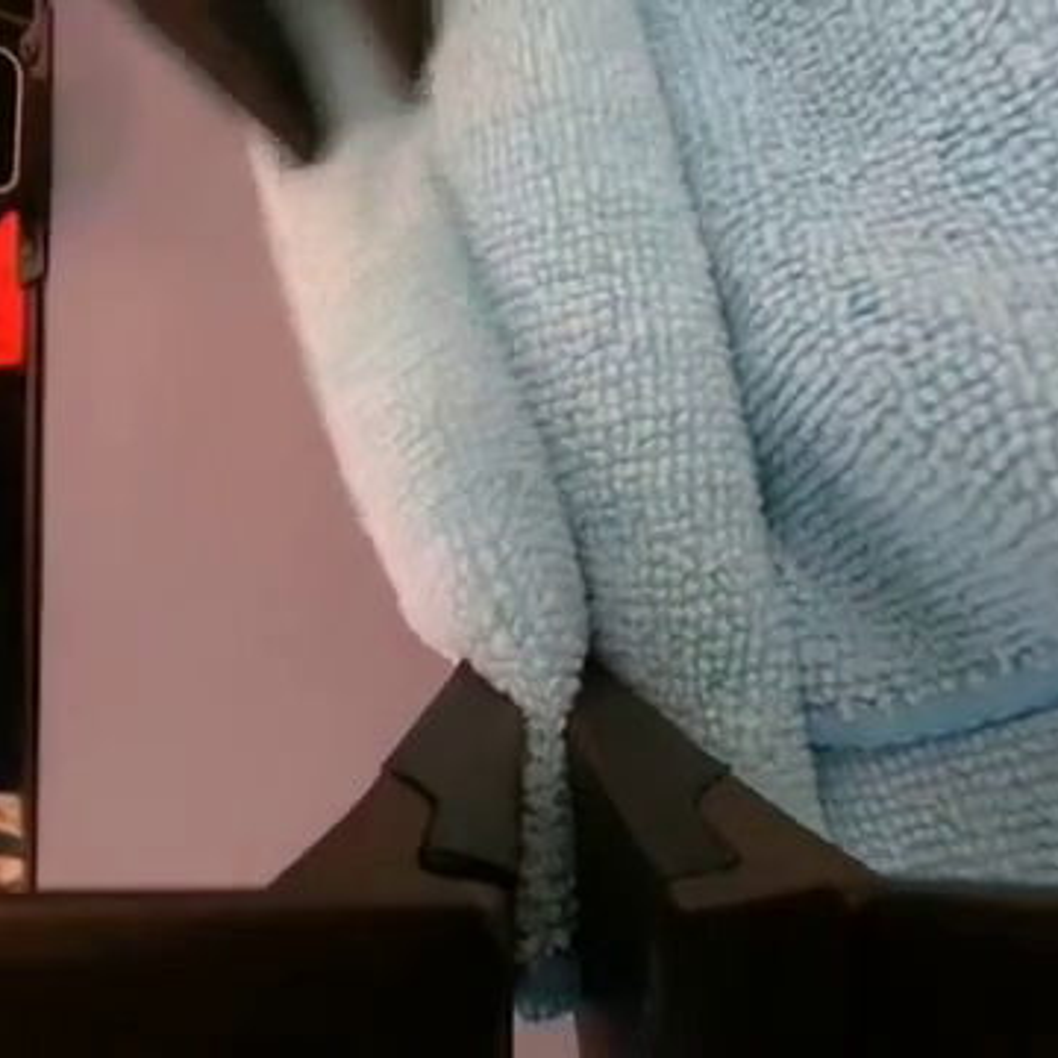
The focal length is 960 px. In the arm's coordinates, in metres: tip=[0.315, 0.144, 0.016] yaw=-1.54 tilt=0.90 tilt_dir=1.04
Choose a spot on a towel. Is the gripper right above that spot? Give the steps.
Towel: pixel (515, 601)
Spot straight below the gripper: (615, 686)
Error right in the picture ~ 0.009 m, after correcting for the viewing angle (in raw pixels, the point is left of the landing spot)
Error up in the picture ~ 0.011 m
Picture right, in the arm's axes = (cos(yaw), sin(yaw)) = (cos(-1.54), sin(-1.54)) = (0.031, -1.000)
Picture up, in the arm's axes = (-sin(yaw), cos(yaw)) = (1.000, 0.031)
Move = error right * picture right + error up * picture up = 0.009 * (0.031, -1.000) + 0.011 * (1.000, 0.031) = (0.011, -0.009) m
Target = tip + move = (0.315, 0.144) + (0.011, -0.009) = (0.326, 0.135) m
Distance to move = sqrt(0.011**2 + (-0.009)**2) = 0.014 m
Lined up (within 0.02 m)? 0.014 < 0.02, so yes
